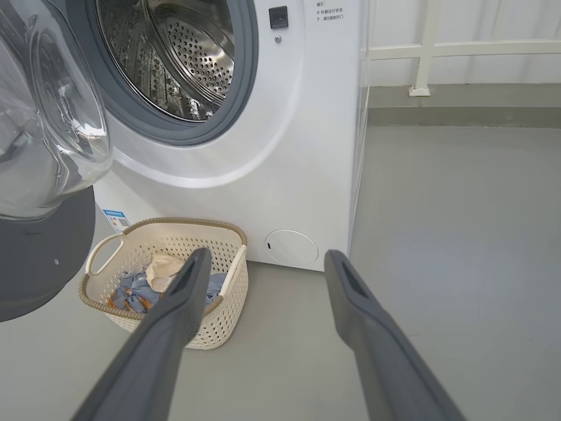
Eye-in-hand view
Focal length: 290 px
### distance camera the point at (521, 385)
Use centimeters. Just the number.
42.4

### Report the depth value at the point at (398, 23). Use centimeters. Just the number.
98.1

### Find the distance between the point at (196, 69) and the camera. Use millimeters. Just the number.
656

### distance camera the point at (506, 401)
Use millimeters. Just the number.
410

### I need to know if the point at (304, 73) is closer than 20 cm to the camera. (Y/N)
N

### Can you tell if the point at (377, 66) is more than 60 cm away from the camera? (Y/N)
Y

